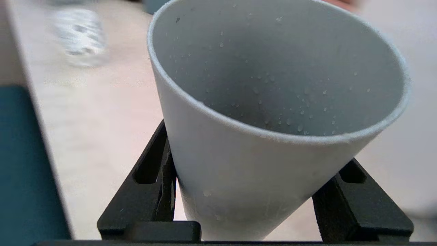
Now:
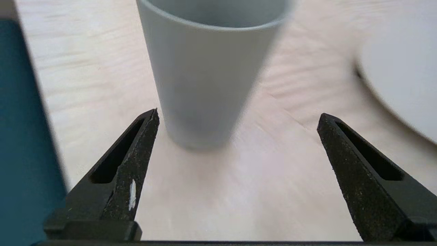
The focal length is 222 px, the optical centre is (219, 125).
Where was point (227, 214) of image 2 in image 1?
out of view
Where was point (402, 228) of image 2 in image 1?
on the gripper
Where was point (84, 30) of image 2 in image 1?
[86, 117]
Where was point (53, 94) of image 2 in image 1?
[63, 177]
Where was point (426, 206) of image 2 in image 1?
on the gripper
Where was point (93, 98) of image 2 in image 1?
[94, 177]
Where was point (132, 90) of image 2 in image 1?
[125, 167]
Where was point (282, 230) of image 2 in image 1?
out of view
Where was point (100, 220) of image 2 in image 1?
on the gripper
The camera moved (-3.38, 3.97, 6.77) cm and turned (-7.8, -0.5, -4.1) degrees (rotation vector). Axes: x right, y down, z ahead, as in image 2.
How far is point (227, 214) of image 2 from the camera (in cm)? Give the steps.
In image 1: out of view, so can't triangulate
Depth ≈ 15.7 cm
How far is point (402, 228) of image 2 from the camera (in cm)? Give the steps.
In image 1: it moves with the camera, so can't triangulate
Depth ≈ 6.5 cm
